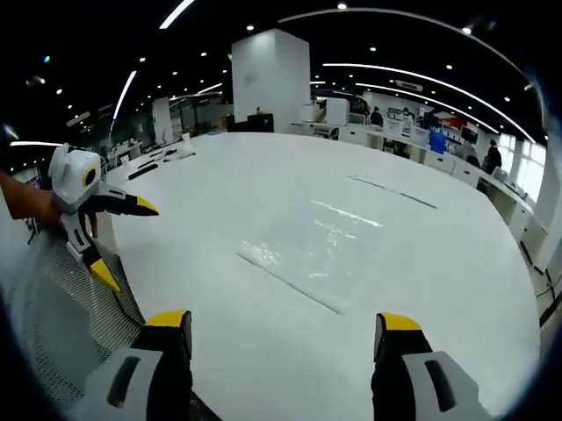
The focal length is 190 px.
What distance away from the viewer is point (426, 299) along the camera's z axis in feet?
0.584

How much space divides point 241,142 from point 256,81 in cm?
204.5

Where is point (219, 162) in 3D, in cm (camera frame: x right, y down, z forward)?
(-24.0, -24.3, 66.5)

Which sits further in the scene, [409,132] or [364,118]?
[364,118]

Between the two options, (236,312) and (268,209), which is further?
(268,209)

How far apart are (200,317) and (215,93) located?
20.402ft

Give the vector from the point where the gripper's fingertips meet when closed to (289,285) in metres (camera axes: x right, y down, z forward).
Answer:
(-0.002, 0.019, 0.091)

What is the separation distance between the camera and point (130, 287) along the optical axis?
0.196m

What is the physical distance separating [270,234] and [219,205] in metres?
0.153

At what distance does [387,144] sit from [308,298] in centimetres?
486.8

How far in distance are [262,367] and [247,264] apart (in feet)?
0.459

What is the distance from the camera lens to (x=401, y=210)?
14.40 inches

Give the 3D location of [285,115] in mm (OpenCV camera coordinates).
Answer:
(64, -1680, 2484)

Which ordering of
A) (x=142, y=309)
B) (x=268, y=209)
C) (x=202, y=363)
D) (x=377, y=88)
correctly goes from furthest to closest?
1. (x=377, y=88)
2. (x=268, y=209)
3. (x=142, y=309)
4. (x=202, y=363)

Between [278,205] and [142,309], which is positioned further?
[278,205]

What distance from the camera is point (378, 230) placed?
30.5cm

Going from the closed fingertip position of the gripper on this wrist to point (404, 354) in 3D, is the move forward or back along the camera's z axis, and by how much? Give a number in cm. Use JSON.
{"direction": "back", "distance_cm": 7.3}

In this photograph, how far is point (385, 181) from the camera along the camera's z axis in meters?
0.503

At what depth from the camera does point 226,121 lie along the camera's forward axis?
2770 mm

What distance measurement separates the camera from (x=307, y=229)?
0.310 m

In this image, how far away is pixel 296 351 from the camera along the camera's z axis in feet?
0.492

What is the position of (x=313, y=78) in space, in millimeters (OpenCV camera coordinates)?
(988, -4622, 4433)

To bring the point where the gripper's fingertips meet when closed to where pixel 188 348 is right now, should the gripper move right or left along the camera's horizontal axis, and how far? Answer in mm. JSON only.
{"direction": "left", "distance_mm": 60}

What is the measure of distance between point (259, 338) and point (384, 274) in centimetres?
18.3

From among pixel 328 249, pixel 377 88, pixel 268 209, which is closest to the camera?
pixel 328 249

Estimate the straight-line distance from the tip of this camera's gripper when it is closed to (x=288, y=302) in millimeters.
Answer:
78

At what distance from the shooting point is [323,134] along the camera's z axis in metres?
3.366
